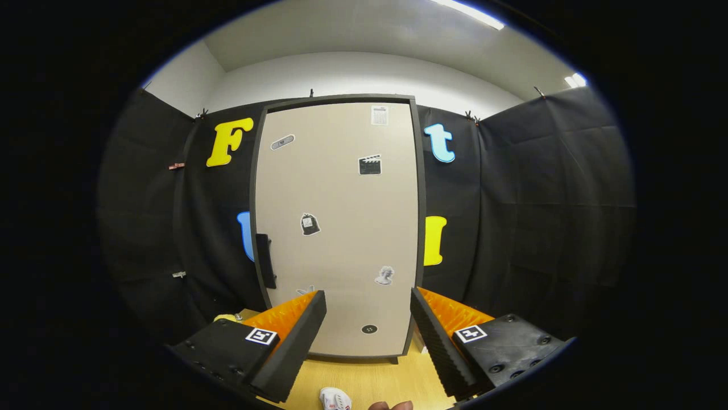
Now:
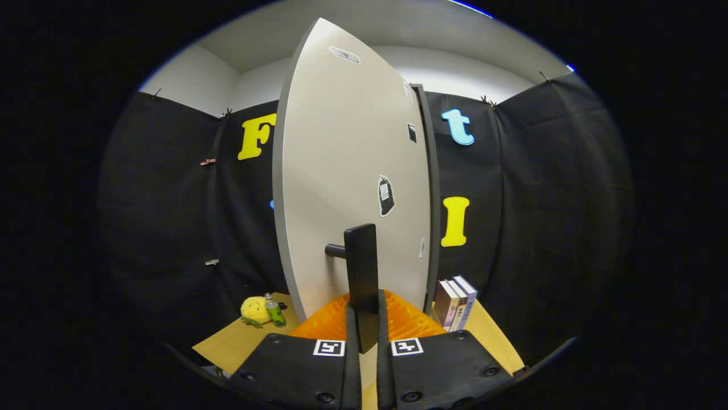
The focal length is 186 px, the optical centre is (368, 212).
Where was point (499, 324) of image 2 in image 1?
hidden
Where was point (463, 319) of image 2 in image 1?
hidden
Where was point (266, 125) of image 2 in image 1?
[239, 130]
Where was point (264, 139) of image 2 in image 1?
[235, 146]
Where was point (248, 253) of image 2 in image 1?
[214, 262]
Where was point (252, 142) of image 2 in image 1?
[223, 147]
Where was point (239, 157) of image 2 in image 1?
[208, 163]
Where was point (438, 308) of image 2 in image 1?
hidden
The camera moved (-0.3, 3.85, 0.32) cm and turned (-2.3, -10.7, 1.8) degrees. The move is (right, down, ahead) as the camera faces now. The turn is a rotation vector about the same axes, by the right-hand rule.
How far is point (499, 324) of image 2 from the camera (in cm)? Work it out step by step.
Match in image 1: hidden, so can't triangulate
Depth ≈ 70.2 cm
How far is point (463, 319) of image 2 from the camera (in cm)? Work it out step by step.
Match in image 1: hidden, so can't triangulate
Depth ≈ 46.4 cm
